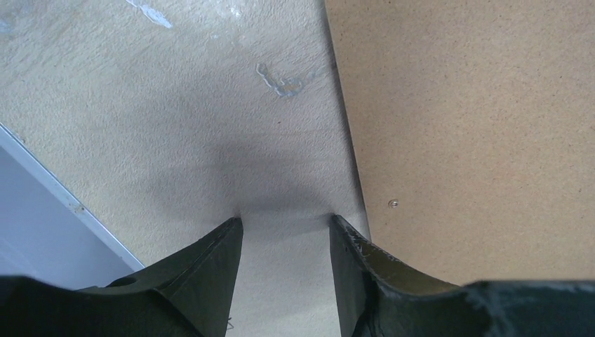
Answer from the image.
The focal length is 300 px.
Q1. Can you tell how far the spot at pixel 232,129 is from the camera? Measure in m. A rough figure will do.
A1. About 0.12 m

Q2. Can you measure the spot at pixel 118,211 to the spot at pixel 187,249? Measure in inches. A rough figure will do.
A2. About 3 in

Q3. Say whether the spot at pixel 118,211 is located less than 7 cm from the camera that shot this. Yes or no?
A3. No

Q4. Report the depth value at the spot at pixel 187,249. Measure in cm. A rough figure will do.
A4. About 10 cm

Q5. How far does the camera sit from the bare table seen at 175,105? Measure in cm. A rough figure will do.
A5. About 12 cm

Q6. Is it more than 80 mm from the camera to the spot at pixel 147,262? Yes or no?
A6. Yes

